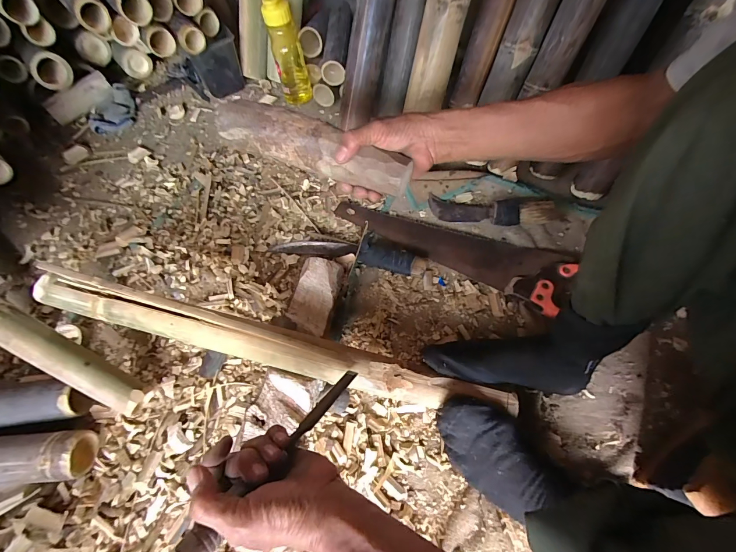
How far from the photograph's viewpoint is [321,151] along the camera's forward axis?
1.318 feet

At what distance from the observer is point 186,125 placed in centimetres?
79.6

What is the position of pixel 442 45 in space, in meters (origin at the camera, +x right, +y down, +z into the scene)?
(0.124, -0.386, 0.556)

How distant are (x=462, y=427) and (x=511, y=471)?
0.236 ft

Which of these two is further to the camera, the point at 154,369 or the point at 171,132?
the point at 171,132

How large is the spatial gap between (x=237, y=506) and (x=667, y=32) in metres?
0.83

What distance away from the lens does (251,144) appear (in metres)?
0.42

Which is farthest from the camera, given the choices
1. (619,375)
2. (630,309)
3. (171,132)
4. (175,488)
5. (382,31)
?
(171,132)

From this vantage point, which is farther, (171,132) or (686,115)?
(171,132)

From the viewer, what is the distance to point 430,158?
1.353 feet

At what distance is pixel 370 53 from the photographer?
0.61 m

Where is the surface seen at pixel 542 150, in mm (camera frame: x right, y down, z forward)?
(203, -146, 385)

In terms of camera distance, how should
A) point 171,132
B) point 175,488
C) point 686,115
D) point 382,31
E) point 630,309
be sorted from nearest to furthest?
point 686,115 < point 630,309 < point 175,488 < point 382,31 < point 171,132

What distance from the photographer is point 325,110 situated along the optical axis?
0.82 metres

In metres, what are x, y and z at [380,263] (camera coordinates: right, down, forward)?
(0.023, -0.023, 0.601)

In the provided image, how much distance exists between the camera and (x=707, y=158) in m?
0.21

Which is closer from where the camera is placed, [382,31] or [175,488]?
[175,488]

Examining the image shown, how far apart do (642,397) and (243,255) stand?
27.32 inches

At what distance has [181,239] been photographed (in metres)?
0.64

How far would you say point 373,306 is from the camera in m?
0.58

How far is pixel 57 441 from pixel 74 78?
0.78m

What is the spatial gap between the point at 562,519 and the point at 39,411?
2.033 feet

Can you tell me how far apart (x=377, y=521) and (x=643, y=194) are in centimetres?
33.8
